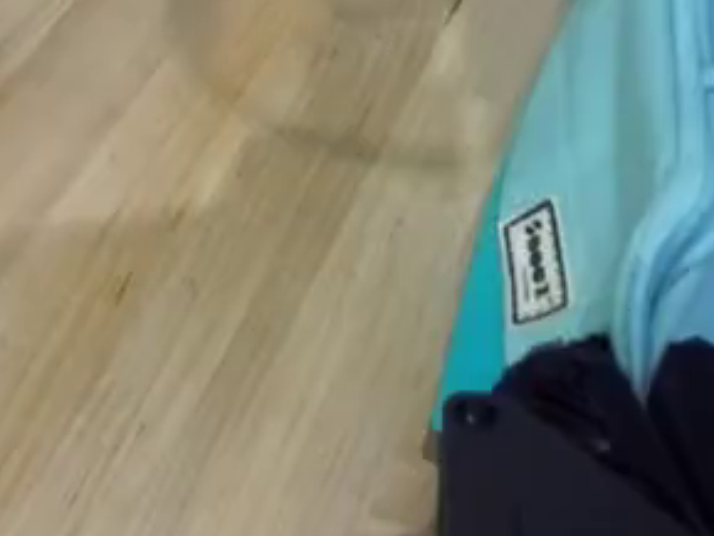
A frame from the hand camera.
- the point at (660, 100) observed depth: 21 cm.
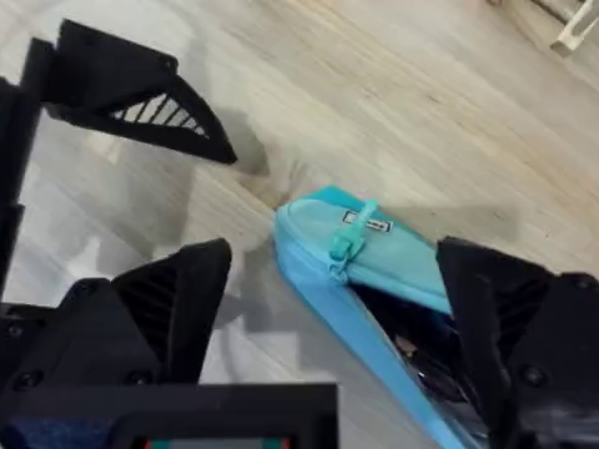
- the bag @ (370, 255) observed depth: 26 cm.
